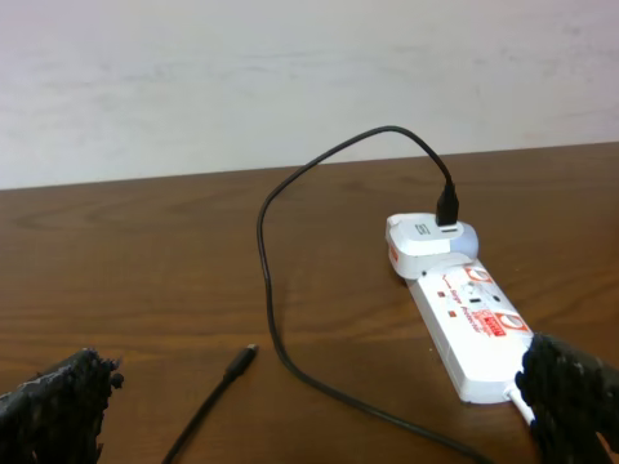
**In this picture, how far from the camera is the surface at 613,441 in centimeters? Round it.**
Estimated at 7 cm.

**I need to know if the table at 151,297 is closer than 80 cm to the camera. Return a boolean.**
true

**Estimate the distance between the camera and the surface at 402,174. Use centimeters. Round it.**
57 cm from the camera.

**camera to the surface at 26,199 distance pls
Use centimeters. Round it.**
Maybe 56 cm.

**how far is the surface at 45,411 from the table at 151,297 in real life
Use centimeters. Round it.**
Close to 32 cm.

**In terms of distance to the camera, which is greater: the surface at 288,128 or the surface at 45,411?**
The surface at 288,128 is farther.

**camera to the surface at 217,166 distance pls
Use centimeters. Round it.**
About 60 cm.

